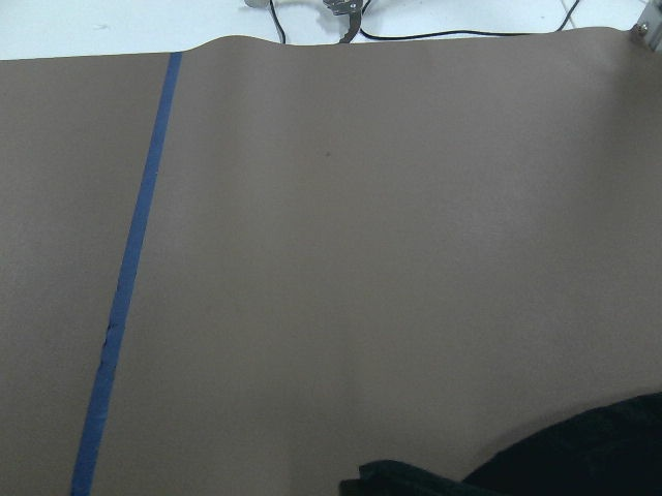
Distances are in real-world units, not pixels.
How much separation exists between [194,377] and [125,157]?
6.70 inches

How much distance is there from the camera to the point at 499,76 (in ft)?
1.188

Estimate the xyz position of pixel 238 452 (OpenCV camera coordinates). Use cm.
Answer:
(-4.5, 9.8, 23.4)

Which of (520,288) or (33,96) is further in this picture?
(33,96)

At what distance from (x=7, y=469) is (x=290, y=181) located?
21.8 cm

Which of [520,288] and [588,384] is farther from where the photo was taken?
[520,288]

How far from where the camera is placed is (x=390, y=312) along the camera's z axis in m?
0.268

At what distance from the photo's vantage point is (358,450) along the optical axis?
9.14 inches

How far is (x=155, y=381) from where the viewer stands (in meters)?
0.252

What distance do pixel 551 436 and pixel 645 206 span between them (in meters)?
0.164

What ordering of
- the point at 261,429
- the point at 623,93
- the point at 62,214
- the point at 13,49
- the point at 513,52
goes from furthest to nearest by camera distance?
the point at 13,49, the point at 513,52, the point at 623,93, the point at 62,214, the point at 261,429

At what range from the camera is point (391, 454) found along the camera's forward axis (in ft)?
0.758

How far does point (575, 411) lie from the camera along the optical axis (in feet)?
0.781

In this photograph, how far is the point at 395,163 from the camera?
0.323 metres

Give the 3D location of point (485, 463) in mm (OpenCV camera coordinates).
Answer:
(73, 101, 227)

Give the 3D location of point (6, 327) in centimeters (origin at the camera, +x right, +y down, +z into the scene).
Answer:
(-18.4, 4.3, 27.1)

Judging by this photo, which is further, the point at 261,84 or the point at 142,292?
the point at 261,84

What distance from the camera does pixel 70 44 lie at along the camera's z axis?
56.8 cm

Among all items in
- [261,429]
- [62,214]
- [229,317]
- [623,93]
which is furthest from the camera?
[623,93]

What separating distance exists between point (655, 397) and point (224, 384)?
0.216m

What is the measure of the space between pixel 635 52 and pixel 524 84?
96mm

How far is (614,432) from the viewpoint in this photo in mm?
228

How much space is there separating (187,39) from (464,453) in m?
0.537
